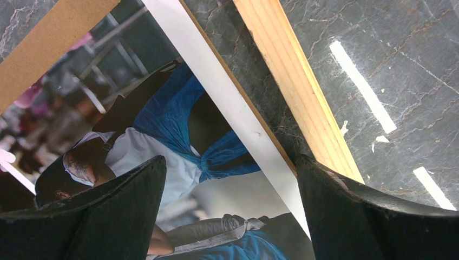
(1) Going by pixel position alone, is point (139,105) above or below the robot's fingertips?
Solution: above
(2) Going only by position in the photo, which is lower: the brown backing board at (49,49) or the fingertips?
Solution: the fingertips
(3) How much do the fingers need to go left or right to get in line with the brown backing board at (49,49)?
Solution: 10.9 cm to the left
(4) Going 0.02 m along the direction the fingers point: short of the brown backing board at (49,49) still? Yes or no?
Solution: yes
